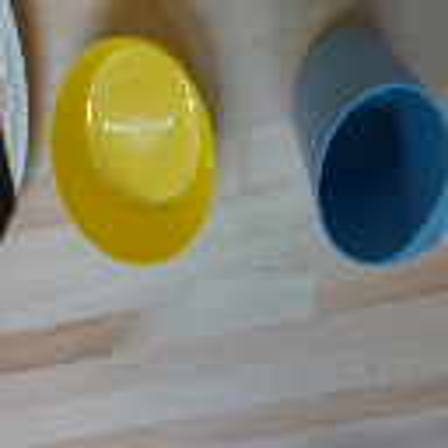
the yellow bowl grasp width: 4.7in
depth to the blue cup: 13.7in
